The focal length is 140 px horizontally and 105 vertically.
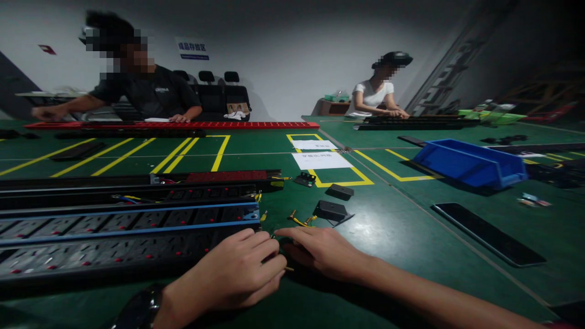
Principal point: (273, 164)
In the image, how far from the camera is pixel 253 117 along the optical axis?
8.951ft

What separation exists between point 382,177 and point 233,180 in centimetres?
49.9

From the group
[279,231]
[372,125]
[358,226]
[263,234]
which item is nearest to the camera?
[263,234]

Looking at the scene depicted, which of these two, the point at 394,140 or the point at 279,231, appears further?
the point at 394,140

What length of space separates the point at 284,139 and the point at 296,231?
616 mm

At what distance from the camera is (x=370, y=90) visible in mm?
1300

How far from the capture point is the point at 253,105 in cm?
259.8

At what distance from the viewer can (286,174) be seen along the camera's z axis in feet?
1.596

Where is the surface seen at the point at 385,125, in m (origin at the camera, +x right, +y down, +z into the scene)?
(0.766, -0.358, 0.979)

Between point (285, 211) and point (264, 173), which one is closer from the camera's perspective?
point (285, 211)

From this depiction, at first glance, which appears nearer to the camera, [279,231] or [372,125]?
[279,231]

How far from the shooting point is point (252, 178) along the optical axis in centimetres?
39.3

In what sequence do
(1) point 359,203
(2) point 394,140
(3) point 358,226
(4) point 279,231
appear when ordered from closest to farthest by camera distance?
(4) point 279,231 < (3) point 358,226 < (1) point 359,203 < (2) point 394,140

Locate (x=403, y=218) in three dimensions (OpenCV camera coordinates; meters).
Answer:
(0.320, 0.177, 0.354)

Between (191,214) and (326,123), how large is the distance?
110.8cm

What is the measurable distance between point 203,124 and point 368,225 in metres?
1.014

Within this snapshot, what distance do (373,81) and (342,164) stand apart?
137.8cm

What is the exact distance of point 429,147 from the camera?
559 millimetres

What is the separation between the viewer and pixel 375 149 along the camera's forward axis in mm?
718

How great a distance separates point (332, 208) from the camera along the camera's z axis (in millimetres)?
345

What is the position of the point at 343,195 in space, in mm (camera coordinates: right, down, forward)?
(193, 116, 396)

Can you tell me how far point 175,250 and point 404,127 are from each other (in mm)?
1466

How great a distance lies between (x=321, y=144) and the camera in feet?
2.385
